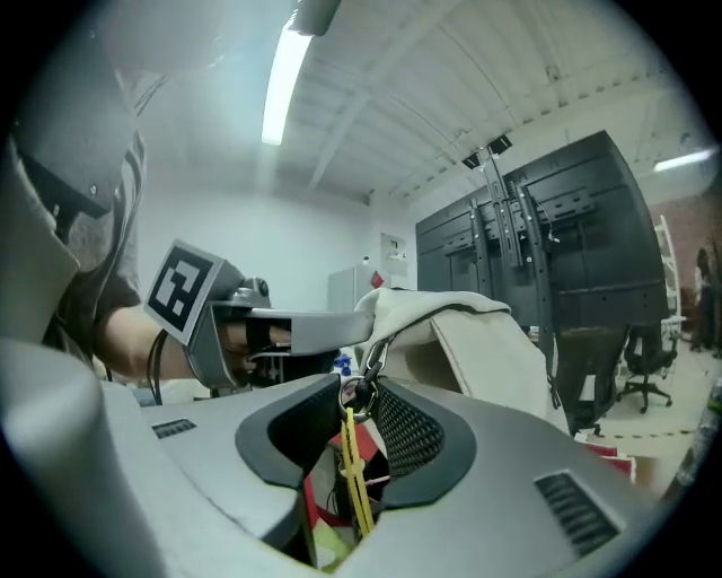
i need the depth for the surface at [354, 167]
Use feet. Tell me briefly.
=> Roughly 7 ft.
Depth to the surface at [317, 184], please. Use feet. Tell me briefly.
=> Estimated at 8 ft.
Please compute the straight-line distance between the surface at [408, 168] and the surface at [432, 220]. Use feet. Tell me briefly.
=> roughly 5 ft
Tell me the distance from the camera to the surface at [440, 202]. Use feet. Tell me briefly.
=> Close to 9 ft.
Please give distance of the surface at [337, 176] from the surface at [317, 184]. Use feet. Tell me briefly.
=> Straight line: 1 ft.
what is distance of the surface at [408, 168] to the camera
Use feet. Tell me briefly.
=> 7 ft.
